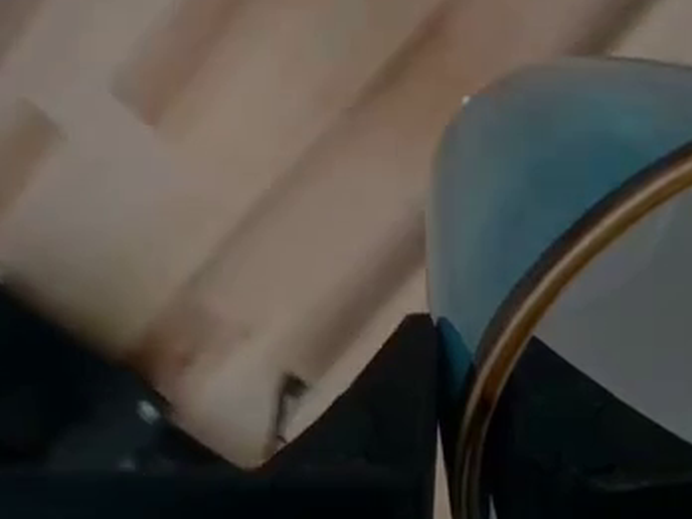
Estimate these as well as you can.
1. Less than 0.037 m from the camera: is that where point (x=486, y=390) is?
no
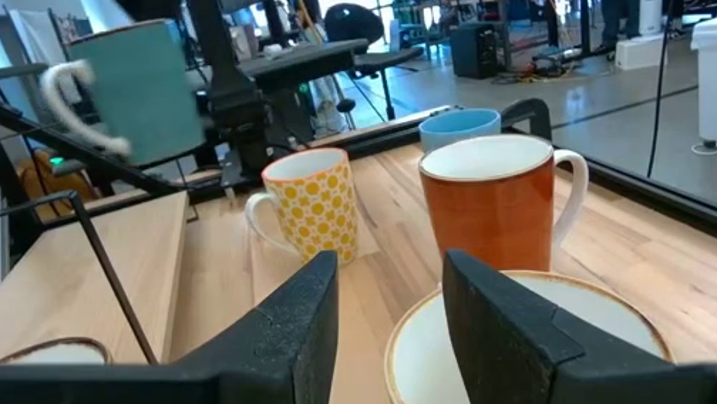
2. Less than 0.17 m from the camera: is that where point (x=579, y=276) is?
no
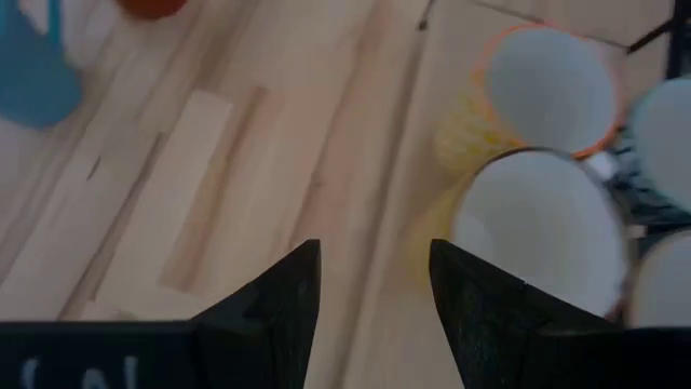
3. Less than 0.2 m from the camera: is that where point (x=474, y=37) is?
no
